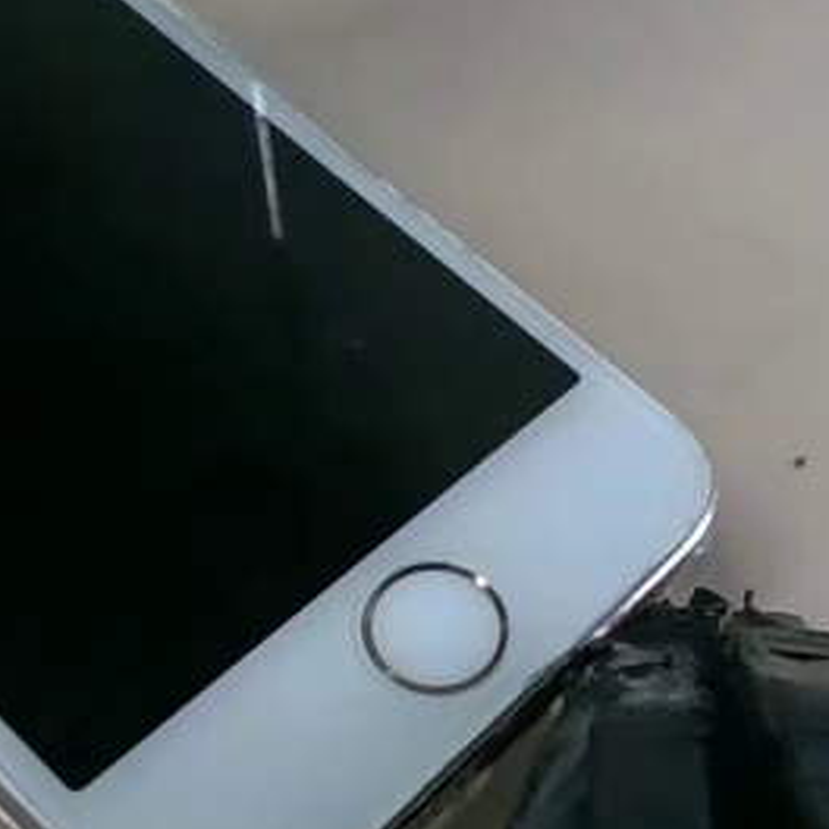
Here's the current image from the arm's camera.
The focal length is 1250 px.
1. If the white smartphone were pushed sideways toward the image's middle, would it go right or left?
right
2. If you flipped this picture across its vertical axis, on which side of the round home button at pixel (438,626) would the white smartphone be: left or right?
right
